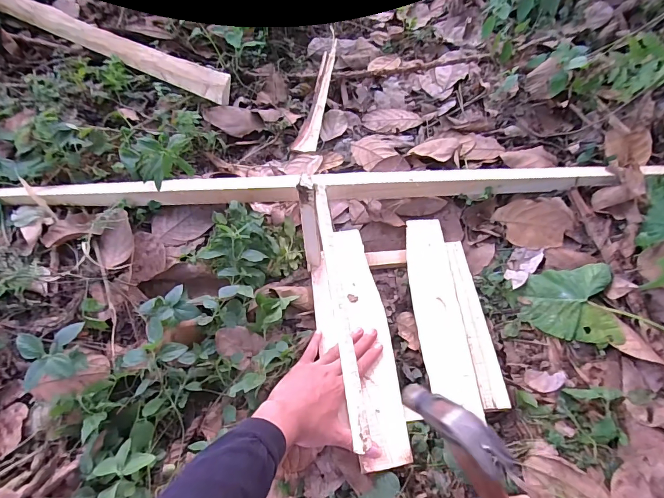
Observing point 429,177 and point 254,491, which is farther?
point 429,177

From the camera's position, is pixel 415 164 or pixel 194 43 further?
pixel 194 43

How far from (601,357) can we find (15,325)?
84.0 cm

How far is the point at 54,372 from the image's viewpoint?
44.6cm

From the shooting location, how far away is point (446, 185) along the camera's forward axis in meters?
0.67

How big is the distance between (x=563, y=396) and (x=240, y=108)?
29.31 inches

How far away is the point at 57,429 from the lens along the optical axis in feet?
1.61

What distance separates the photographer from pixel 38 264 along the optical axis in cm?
56.5

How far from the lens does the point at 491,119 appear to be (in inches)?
31.21

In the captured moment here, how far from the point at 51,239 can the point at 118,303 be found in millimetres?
144

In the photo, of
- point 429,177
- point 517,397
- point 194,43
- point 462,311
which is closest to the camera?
point 517,397

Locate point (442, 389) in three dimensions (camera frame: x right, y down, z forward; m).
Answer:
(0.154, 0.195, 0.528)

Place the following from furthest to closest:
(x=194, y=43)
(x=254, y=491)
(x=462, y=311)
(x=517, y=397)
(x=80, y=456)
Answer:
(x=194, y=43) > (x=462, y=311) > (x=517, y=397) > (x=80, y=456) > (x=254, y=491)

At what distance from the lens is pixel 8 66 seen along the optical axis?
79.7cm

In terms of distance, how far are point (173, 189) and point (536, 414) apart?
0.63 m

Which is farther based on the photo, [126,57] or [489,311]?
[126,57]

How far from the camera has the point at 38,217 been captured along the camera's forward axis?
580mm

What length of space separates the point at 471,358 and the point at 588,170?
1.303ft

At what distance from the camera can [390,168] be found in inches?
27.62

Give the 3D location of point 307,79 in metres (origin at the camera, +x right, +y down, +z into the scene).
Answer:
(-0.054, -0.373, 0.835)

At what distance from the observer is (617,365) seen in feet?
1.79

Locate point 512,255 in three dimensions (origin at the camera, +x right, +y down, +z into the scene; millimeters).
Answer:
(307, 11, 647)

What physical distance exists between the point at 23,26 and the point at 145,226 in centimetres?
69.3
